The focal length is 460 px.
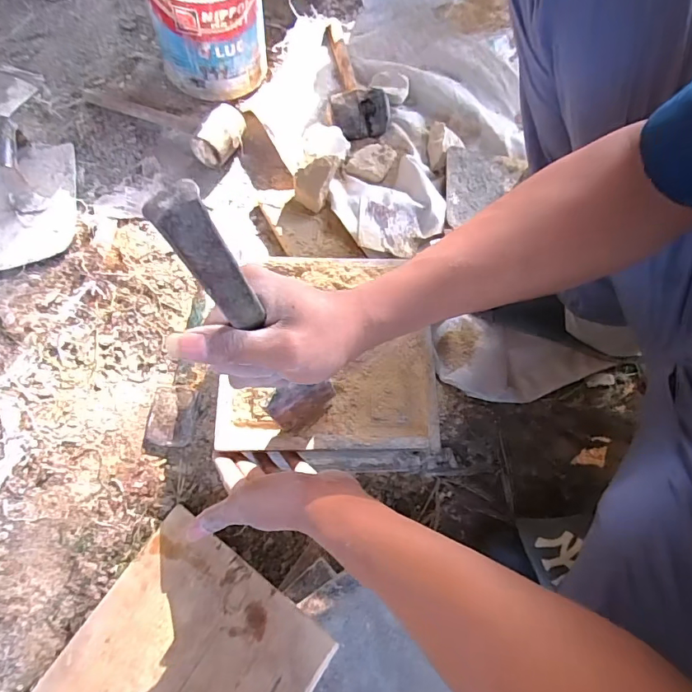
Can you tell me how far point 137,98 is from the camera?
2.676 feet

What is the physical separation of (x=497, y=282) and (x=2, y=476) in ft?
1.982

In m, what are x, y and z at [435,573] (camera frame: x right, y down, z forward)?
(0.054, 0.138, 0.273)

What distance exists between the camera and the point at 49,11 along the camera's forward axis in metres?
0.879

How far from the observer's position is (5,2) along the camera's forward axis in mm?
888

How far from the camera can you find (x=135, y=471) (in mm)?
570

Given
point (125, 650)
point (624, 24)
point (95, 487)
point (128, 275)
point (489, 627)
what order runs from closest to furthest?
point (489, 627) → point (624, 24) → point (125, 650) → point (95, 487) → point (128, 275)

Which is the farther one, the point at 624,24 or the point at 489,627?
the point at 624,24

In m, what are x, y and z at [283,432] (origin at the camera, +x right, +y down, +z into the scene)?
(-0.063, 0.089, 0.467)

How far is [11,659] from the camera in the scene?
19.03 inches

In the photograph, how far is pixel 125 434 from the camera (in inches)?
23.17

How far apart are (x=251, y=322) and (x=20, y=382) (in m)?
0.503

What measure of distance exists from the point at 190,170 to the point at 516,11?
530 mm

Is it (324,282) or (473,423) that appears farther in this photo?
(473,423)

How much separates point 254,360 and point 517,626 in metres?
0.201

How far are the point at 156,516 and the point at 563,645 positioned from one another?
468 mm

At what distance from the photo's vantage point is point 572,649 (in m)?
0.220

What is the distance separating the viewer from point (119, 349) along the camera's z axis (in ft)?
2.079

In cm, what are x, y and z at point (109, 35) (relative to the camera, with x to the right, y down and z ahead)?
(-42.5, -55.6, 86.3)

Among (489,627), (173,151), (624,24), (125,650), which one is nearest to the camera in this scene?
(489,627)

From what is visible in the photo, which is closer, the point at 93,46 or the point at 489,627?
the point at 489,627

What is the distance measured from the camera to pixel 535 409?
24.78 inches

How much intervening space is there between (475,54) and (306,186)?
441mm
